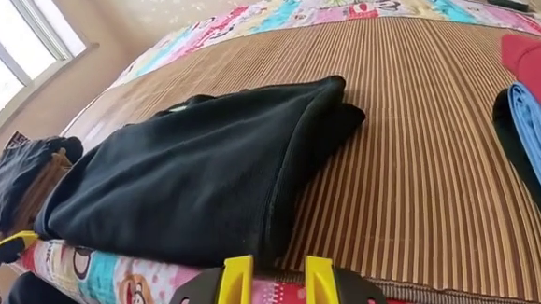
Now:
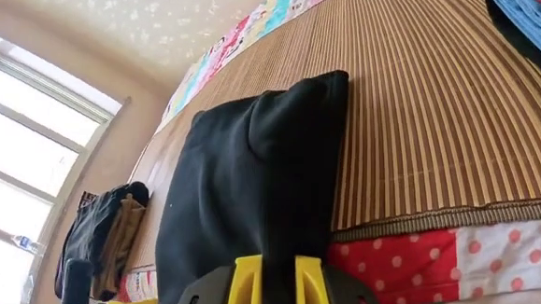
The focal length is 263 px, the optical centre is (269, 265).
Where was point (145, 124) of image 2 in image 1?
[100, 76]
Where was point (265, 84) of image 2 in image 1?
[245, 82]
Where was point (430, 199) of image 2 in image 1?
[395, 269]
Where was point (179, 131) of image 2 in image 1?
[136, 97]
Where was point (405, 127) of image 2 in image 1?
[385, 187]
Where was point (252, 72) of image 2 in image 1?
[235, 65]
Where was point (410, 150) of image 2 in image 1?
[385, 213]
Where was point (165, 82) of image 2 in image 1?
[138, 40]
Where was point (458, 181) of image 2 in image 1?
[424, 259]
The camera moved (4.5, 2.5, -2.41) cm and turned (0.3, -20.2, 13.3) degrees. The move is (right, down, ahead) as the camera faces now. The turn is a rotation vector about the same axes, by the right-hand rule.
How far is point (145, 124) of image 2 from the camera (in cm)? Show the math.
In image 1: (100, 76)
Lens distortion: too large to triangulate
Estimated depth ≈ 195.6 cm
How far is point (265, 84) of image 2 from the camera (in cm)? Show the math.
In image 1: (245, 82)
Lens distortion: too large to triangulate
Estimated depth ≈ 55.8 cm
